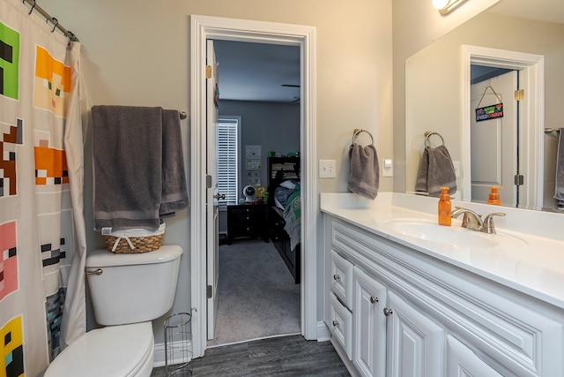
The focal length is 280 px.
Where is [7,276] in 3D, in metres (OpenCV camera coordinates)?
(-0.98, 0.31, 1.01)

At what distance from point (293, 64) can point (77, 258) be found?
2.75 meters

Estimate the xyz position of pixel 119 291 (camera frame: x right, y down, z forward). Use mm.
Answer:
(-825, 523, 1438)

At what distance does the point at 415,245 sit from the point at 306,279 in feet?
3.52

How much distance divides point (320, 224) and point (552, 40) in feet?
4.44

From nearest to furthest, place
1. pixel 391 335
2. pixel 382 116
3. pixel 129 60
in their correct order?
pixel 391 335 → pixel 129 60 → pixel 382 116

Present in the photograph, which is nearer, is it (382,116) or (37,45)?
(37,45)

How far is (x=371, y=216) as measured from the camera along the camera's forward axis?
1531mm

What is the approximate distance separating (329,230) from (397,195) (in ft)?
1.84

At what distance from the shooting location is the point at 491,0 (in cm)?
128

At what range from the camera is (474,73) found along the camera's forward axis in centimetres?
137

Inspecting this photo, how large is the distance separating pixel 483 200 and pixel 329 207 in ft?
2.70

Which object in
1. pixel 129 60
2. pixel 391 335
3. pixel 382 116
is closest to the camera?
pixel 391 335

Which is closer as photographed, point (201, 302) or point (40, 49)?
point (40, 49)

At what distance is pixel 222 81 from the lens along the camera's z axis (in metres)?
3.85

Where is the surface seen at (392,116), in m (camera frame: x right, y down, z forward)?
(0.77, -0.49, 1.96)

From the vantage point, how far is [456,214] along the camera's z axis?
1.27m

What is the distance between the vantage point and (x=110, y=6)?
155cm

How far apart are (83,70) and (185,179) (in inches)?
31.7

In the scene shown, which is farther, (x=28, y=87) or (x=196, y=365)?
(x=196, y=365)

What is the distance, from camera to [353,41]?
187cm

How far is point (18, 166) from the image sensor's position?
3.50 ft

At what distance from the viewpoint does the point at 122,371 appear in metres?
1.03
